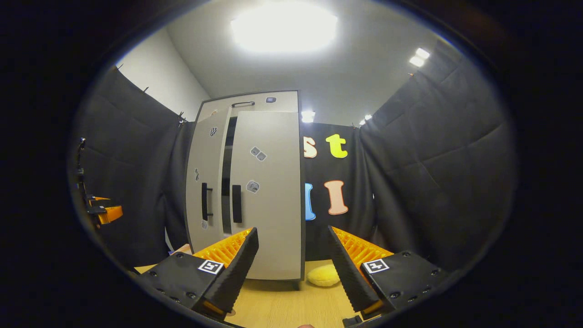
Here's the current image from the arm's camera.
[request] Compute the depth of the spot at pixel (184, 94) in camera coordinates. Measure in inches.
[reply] 61.3 inches
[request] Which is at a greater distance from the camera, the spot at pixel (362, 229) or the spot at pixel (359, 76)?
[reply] the spot at pixel (359, 76)
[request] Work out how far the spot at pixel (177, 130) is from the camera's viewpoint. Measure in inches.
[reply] 46.2 inches
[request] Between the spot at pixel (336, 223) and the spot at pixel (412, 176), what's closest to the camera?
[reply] the spot at pixel (412, 176)
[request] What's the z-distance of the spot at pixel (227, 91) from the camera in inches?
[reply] 89.1 inches
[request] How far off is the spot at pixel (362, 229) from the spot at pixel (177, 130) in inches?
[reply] 81.9 inches
